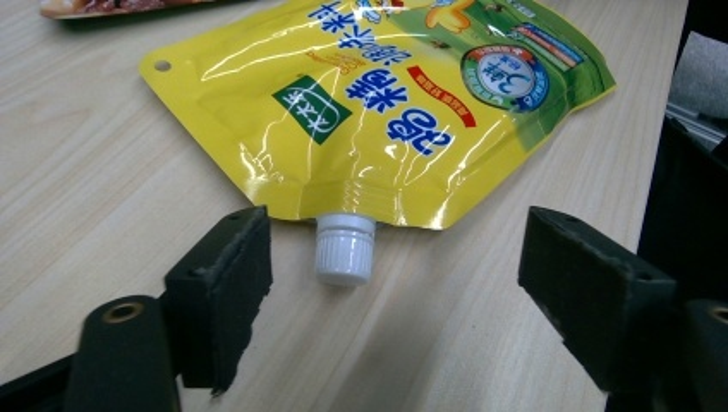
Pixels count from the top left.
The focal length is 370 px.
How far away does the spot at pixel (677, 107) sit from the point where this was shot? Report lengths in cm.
112.7
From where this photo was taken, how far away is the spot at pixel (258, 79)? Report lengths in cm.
16.9
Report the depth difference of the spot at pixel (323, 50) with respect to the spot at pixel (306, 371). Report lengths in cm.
5.4
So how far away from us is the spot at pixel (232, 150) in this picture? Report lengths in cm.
15.0
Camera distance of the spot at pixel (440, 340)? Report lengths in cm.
13.2
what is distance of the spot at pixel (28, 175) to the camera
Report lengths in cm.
14.7
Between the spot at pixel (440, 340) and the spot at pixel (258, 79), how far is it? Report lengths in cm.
13.5
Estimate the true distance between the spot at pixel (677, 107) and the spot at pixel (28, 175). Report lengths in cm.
149.3
